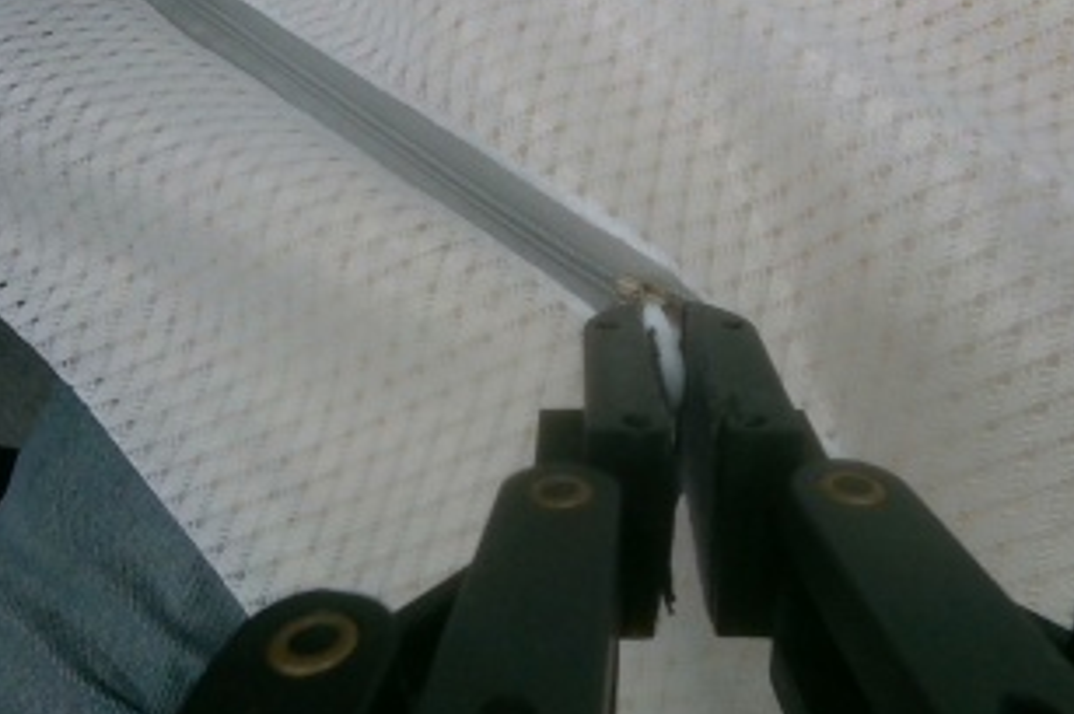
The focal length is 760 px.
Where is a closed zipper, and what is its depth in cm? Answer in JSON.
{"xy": [362, 113], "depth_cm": 18.2}
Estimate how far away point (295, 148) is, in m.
0.179
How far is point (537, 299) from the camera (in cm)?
16.2
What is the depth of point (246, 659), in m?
0.054
